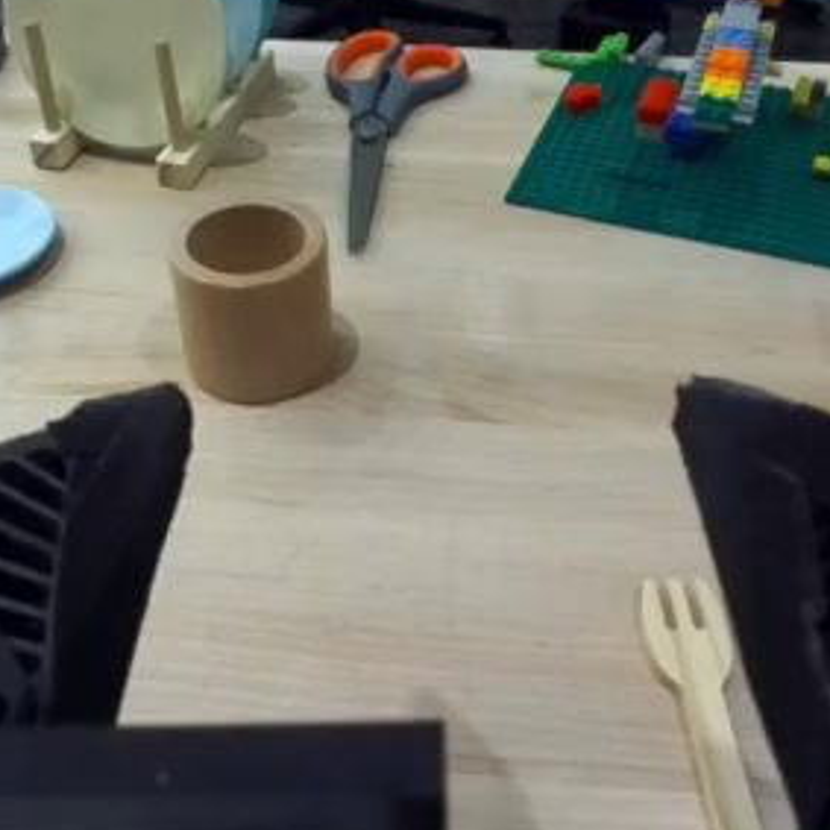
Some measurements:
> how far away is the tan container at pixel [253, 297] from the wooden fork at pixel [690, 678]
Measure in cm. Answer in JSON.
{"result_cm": 18.9}
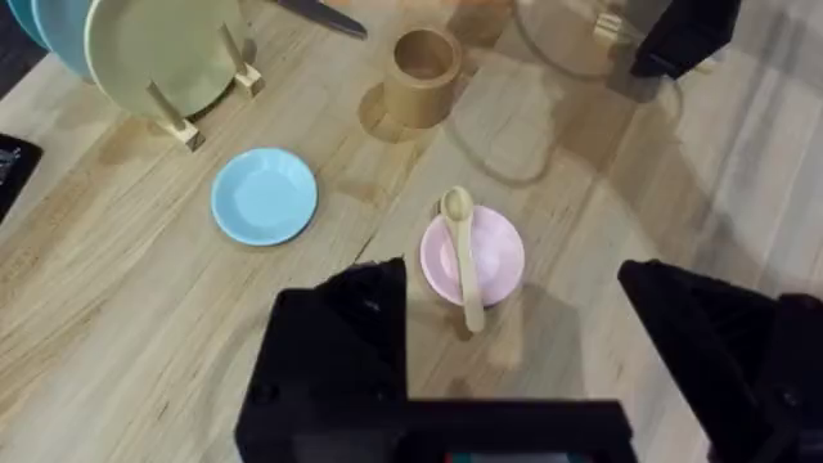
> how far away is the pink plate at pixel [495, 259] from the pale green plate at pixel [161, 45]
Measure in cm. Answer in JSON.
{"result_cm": 27.8}
